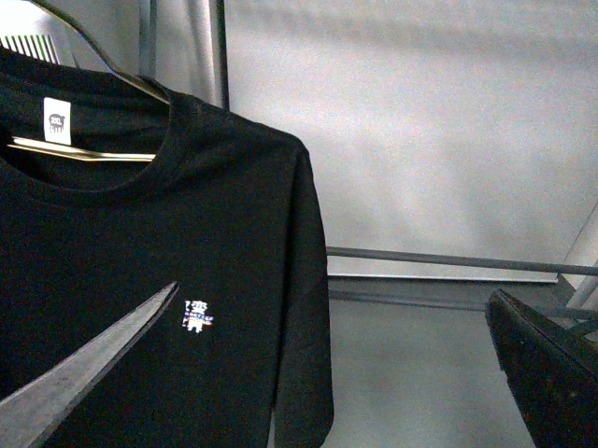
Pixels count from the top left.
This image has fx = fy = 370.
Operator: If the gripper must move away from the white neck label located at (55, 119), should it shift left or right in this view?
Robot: right
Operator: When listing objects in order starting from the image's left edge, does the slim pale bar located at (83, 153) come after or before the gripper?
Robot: before
